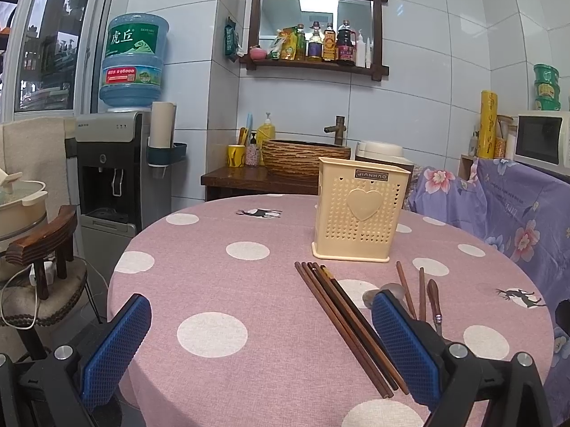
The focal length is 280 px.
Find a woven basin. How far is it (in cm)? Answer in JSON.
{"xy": [291, 158], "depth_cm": 103.5}
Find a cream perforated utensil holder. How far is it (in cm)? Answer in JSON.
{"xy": [361, 195], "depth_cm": 39.7}
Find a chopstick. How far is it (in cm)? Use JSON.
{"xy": [361, 354], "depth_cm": 23.0}
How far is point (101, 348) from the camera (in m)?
0.068
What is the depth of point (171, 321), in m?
0.269
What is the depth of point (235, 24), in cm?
112.1
